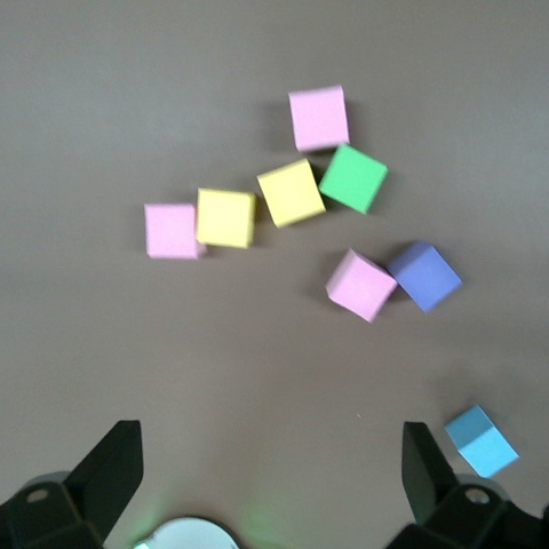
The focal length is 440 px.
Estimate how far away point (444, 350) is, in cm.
63.0
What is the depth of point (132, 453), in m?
0.145
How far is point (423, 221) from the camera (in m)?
0.591
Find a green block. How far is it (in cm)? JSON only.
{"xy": [353, 177], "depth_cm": 51.8}
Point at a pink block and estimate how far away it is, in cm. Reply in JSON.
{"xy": [360, 286], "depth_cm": 54.8}
